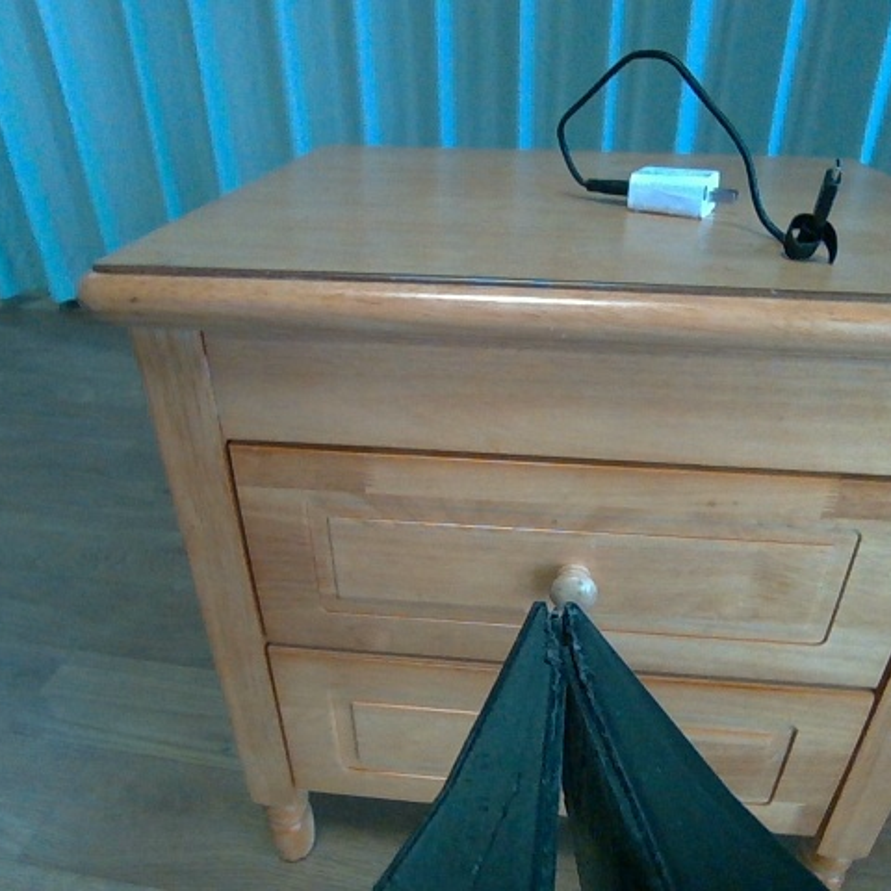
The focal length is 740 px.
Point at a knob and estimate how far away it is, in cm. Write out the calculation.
Location: (574, 583)
Endpoints: (553, 584), (599, 589)
Apparent span = √((599 - 553)² + (589 - 584)²) = 46 px
Actual span ≈ 2.4 cm
Distance = focal length · actual span / apparent span = 740 · 2.4 / 46 = 38.6 cm
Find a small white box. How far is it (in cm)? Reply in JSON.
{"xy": [672, 193], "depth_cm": 42.1}
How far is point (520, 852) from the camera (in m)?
0.059
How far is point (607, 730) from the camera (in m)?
0.073
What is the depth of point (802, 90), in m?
1.192
